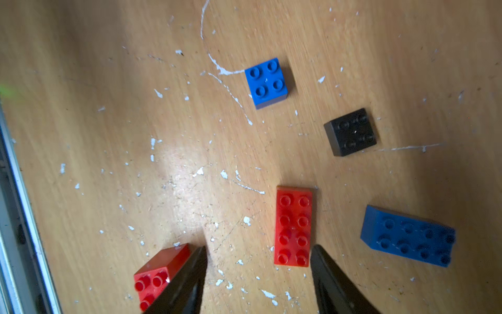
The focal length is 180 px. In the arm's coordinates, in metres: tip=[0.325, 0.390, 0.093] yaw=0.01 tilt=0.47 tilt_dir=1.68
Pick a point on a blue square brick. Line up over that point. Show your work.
Blue square brick: pixel (263, 75)
Spot straight below the gripper: (259, 210)
Offset right in the image ≈ 0.004 m
Offset up in the image ≈ 0.117 m
Image right, in the arm's axes = (cos(yaw), sin(yaw)) = (cos(0.01), sin(0.01)) = (1.000, 0.010)
Image up, in the arm's axes = (-sin(yaw), cos(yaw)) = (-0.010, 1.000)
Move = offset right × image right + offset up × image up = 0.004 × (1.000, 0.010) + 0.117 × (-0.010, 1.000) = (0.003, 0.117) m
Goal = tip + move = (0.325, 0.390) + (0.003, 0.117) = (0.328, 0.507) m
Length of the move = √(0.003² + 0.117²) = 0.117 m
Already lined up (within 0.02 m)? 0.117 ≥ 0.02, so no
